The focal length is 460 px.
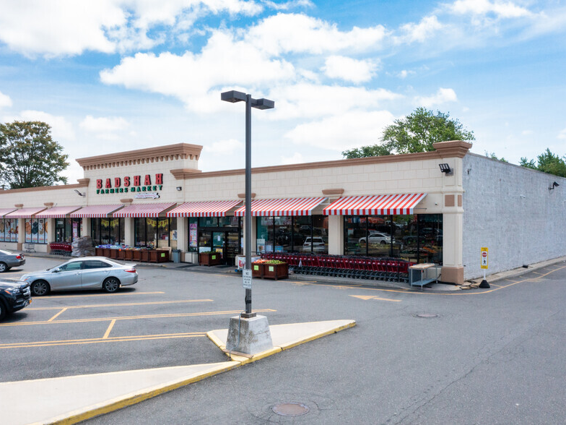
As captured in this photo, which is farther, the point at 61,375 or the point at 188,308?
the point at 188,308

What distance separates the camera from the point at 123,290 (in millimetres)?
19334

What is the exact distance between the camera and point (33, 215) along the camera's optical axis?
39.9m

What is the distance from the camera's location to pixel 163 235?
3198cm

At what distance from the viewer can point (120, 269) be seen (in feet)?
61.2

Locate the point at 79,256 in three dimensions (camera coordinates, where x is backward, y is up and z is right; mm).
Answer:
(-34866, -3315, -15475)

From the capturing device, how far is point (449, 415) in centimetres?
655

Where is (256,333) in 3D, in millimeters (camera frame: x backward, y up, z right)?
(-9605, -2533, -552)

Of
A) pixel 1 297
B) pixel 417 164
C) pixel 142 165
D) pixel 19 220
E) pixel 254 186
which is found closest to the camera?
pixel 1 297

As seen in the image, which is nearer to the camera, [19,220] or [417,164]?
[417,164]

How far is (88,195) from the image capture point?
123 feet

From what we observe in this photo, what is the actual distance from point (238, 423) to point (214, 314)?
7585mm

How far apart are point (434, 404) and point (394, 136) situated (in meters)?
64.1

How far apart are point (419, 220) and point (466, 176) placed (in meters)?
2.80

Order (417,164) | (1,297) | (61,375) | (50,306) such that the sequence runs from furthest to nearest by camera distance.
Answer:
(417,164)
(50,306)
(1,297)
(61,375)

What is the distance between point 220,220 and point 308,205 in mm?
7743

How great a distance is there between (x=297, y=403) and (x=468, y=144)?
15.7m

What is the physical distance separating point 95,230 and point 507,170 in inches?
1192

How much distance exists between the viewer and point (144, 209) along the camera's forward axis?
31646 mm

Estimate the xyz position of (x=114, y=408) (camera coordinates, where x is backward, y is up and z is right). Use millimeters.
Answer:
(-6971, -2964, -2558)

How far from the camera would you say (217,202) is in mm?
28695

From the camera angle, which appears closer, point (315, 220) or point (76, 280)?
point (76, 280)

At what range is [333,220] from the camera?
2347cm
